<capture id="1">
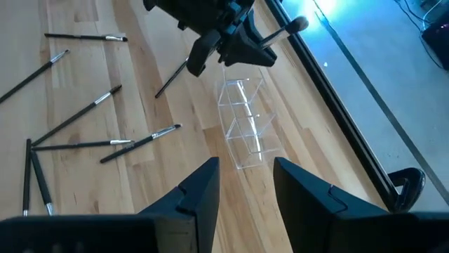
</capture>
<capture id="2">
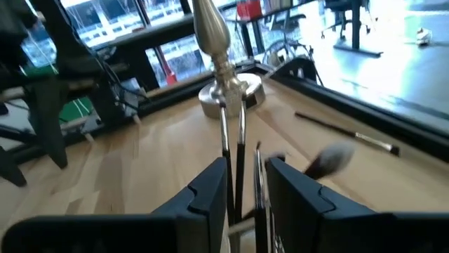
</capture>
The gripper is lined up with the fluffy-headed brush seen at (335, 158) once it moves 1.4 inches to the right and 0.3 inches up.
